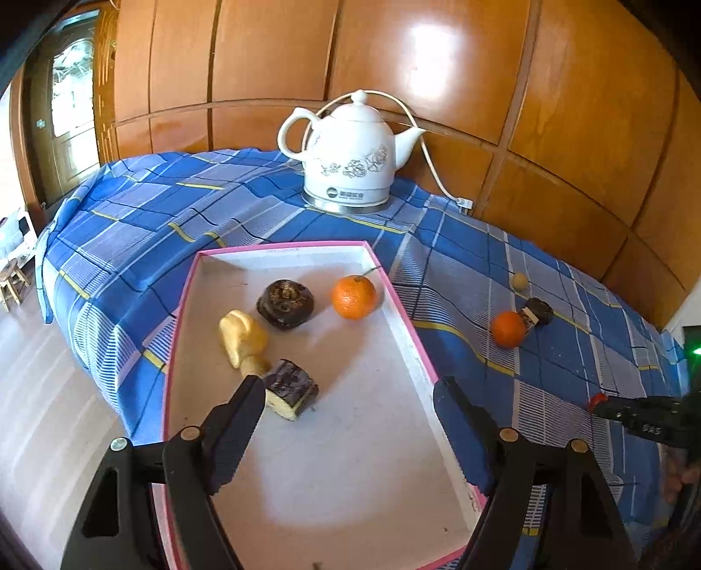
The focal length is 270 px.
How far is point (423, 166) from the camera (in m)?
0.486
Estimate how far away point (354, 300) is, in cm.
22.5
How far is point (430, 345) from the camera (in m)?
0.228
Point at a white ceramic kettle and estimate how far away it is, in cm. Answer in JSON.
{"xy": [348, 160], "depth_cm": 34.0}
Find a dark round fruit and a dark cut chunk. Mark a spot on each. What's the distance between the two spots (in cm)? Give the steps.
Dark round fruit: at (285, 304), depth ≈ 21.6 cm
Dark cut chunk: at (292, 389), depth ≈ 15.4 cm
Gap across the image ≈ 5.4 cm
Depth gap = 21.6 − 15.4 = 6.2 cm
Total distance = √(gap across the image² + depth gap²) = √(5.4² + 6.2²) = 8.2 cm
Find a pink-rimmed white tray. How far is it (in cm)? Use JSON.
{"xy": [421, 351], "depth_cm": 19.6}
